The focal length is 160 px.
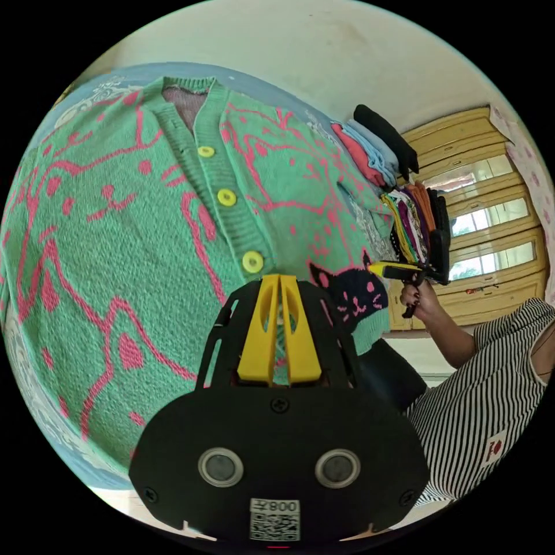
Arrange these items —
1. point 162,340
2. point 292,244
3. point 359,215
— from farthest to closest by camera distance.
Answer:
point 359,215, point 292,244, point 162,340

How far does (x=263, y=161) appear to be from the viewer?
0.243 meters

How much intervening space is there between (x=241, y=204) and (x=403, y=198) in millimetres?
833

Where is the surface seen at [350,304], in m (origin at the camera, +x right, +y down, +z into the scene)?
(0.138, 0.043, 0.295)

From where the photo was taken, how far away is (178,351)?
12.9cm

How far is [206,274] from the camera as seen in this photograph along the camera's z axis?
163 mm

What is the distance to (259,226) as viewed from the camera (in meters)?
0.207

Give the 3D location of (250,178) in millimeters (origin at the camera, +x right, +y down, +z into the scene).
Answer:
(-45, -163, 223)

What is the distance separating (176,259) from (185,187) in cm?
9.2

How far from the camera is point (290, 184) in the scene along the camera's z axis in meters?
0.266

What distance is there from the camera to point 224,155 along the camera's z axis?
20.1 centimetres

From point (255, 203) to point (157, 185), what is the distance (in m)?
0.134

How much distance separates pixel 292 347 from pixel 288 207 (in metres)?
0.236

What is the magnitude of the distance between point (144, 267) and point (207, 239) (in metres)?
0.075

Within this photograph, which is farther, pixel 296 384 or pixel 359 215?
pixel 359 215

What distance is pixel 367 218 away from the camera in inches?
20.95

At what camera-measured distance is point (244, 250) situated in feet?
0.625

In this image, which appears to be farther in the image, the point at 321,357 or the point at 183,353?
the point at 183,353

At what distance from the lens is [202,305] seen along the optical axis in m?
0.154

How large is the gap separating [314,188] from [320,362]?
0.319 meters

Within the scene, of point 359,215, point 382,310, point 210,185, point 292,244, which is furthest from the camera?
point 359,215

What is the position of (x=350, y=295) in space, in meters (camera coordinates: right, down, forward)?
(0.141, 0.027, 0.300)

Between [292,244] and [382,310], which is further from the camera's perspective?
[382,310]
